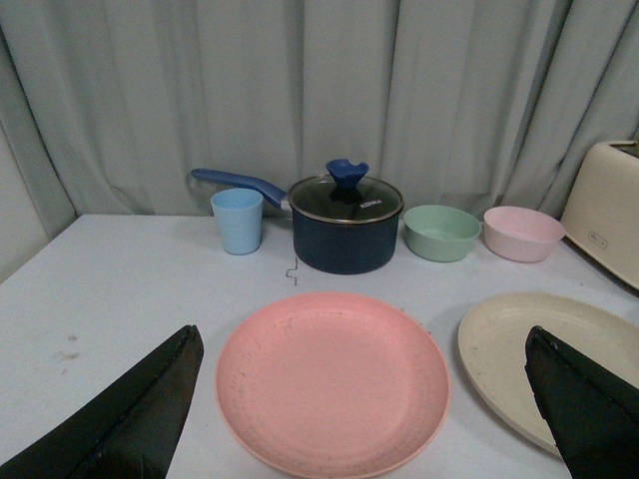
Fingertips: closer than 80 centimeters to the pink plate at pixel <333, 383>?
Yep.
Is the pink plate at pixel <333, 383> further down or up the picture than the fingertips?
Down.
